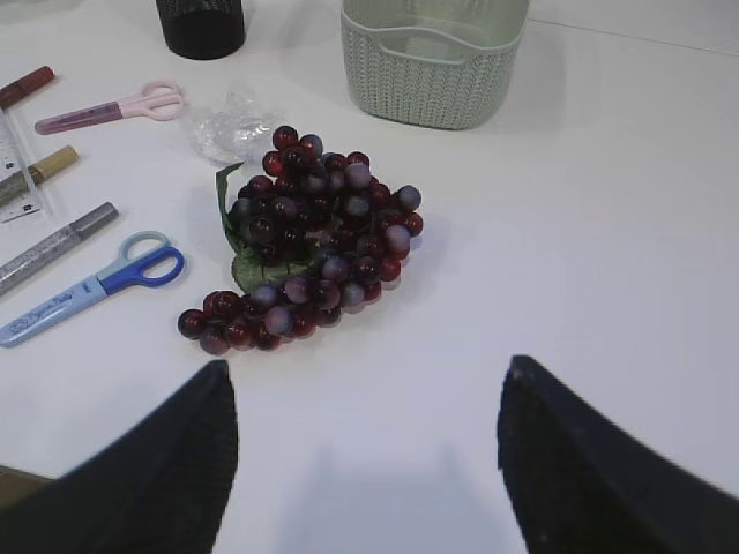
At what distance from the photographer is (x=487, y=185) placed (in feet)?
1.554

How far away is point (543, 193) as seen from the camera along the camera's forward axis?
1.545 ft

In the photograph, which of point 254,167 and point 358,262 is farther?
point 254,167

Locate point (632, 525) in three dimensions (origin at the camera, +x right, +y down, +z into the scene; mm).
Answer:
(30, 31, 66)

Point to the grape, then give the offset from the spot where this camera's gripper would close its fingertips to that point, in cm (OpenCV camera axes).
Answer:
(311,254), offset (-4.2, -2.6, 27.8)

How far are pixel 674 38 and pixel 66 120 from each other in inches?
24.31

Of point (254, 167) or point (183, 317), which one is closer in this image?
point (183, 317)

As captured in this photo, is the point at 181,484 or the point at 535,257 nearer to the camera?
the point at 181,484

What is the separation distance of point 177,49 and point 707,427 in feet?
1.781

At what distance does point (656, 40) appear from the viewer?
61.8cm

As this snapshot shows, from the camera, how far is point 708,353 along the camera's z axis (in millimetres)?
387

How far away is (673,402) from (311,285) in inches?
9.54

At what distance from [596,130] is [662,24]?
0.218 metres

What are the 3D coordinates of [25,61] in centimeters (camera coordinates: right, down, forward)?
(-32.9, -18.4, 54.2)

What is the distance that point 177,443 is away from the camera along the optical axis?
8.6 centimetres

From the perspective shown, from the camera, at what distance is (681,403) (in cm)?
36.3

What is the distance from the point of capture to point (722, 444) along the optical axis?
0.348 metres

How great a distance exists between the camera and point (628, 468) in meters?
0.077
